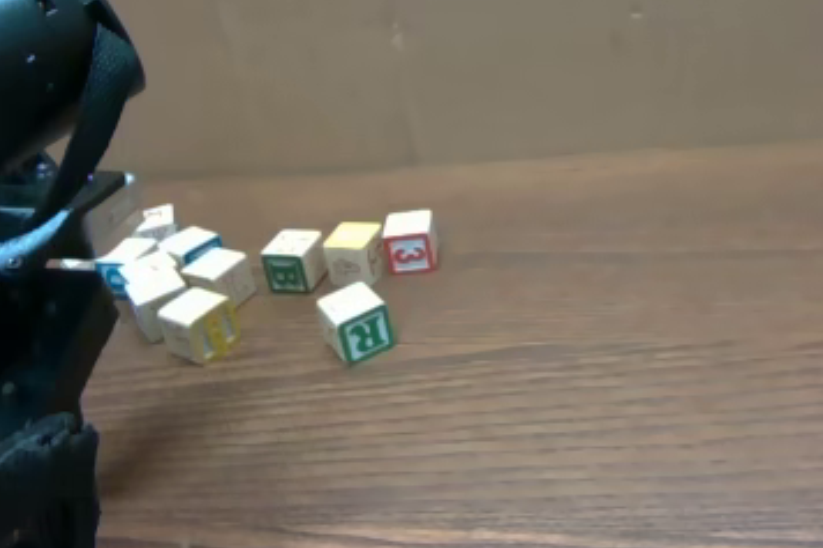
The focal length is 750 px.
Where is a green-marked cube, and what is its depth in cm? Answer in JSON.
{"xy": [359, 324], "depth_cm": 40.6}
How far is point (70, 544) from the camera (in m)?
0.085
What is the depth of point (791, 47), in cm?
56.2
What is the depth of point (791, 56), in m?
0.565
